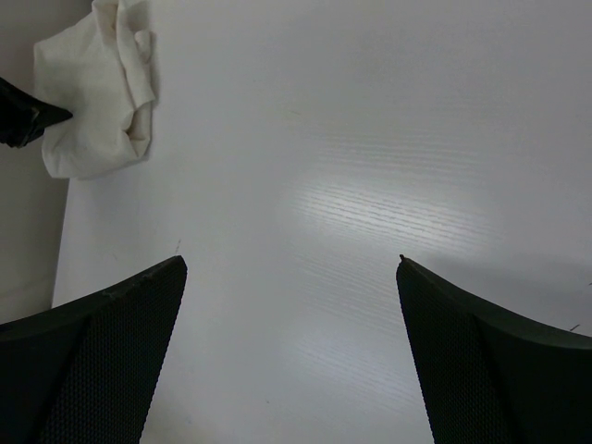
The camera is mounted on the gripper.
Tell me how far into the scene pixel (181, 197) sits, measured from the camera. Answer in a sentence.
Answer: Pixel (181, 197) sits about 49.2 cm away.
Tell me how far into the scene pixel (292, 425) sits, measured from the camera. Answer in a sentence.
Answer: Pixel (292, 425) sits about 38.1 cm away.
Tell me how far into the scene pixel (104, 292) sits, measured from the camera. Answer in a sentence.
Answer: Pixel (104, 292) sits about 10.3 cm away.
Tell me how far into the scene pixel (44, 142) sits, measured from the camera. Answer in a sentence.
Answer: Pixel (44, 142) sits about 58.9 cm away.
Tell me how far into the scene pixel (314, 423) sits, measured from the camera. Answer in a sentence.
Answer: Pixel (314, 423) sits about 36.8 cm away.
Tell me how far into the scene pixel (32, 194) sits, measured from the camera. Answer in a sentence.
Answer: Pixel (32, 194) sits about 65.1 cm away.
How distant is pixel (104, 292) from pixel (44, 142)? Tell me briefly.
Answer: About 62.7 cm apart.
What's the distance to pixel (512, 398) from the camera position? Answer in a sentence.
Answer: I'd say 6.7 cm.
